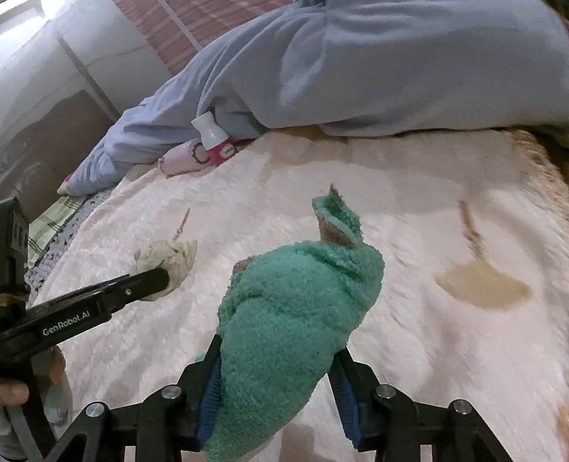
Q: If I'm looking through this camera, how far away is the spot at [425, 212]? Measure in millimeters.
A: 201 mm
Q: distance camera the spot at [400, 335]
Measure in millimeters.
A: 147 mm
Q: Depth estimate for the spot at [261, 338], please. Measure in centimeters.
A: 8 cm
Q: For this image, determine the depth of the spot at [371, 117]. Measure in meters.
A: 0.25 m
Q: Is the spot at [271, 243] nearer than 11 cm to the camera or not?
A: nope
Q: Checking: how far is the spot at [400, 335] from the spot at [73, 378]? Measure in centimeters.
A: 41 cm
